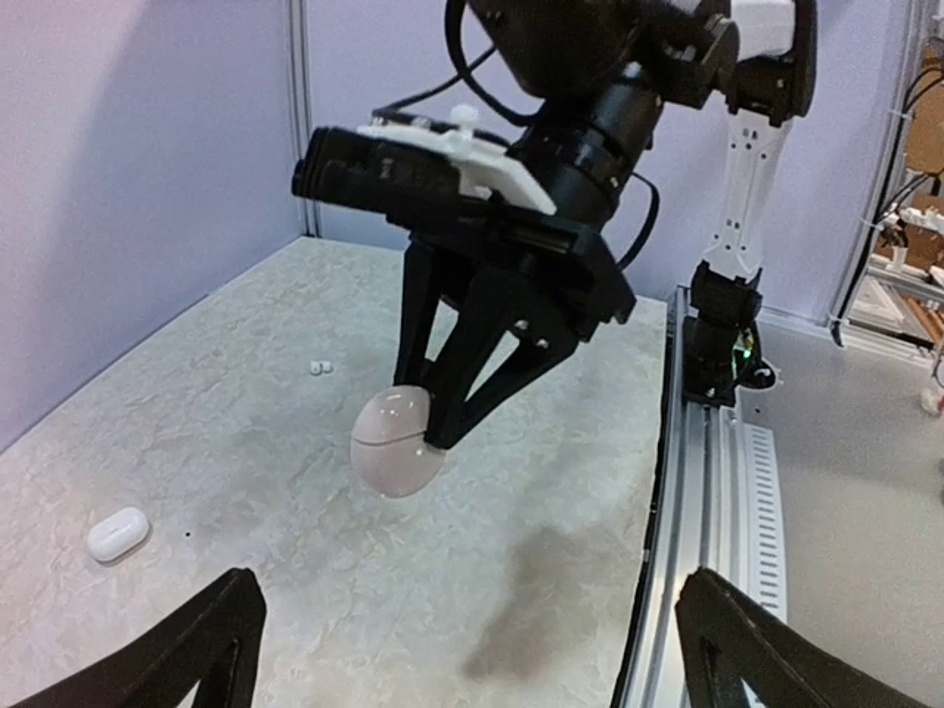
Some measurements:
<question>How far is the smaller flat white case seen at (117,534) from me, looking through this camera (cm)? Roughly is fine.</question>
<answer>about 35 cm</answer>
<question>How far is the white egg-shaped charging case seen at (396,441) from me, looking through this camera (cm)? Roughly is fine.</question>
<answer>about 20 cm</answer>
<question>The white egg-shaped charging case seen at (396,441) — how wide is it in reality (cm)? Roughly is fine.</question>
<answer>about 3 cm</answer>
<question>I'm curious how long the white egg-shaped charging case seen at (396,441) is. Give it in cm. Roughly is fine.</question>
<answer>about 5 cm</answer>
